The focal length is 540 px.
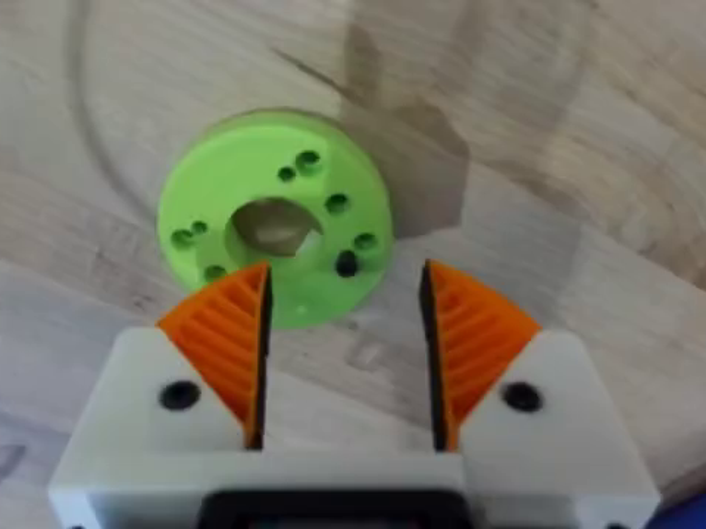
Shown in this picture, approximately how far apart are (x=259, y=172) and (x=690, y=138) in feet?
0.522

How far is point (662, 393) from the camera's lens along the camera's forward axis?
0.906ft

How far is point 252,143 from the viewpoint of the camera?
18.0 centimetres

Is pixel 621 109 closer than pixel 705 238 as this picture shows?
Yes

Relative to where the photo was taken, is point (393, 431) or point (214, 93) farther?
point (393, 431)

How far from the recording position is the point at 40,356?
0.261 metres

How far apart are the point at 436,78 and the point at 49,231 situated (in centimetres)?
16.8

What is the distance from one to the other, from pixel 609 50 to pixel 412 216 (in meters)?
0.090

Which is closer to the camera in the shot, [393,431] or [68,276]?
[68,276]

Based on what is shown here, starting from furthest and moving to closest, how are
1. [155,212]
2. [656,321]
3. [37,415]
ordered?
[37,415], [656,321], [155,212]

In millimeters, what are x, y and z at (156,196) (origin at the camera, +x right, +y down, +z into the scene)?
(-79, -27, 213)

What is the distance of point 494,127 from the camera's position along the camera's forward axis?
199mm

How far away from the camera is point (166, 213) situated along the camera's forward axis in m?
0.195

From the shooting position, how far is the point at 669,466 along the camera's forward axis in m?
0.308

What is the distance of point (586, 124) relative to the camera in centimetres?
19.9

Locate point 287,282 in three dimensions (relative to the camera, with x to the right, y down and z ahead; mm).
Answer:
(-26, 7, 214)

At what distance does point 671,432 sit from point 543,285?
5.08 inches

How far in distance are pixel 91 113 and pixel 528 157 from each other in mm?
164

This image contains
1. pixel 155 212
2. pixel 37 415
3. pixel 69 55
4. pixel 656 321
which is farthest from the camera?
pixel 37 415

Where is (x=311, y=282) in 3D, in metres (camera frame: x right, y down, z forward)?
(-0.017, 0.007, 0.212)

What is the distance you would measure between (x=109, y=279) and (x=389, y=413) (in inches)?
6.03

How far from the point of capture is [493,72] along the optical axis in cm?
18.9

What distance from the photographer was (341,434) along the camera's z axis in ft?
0.961
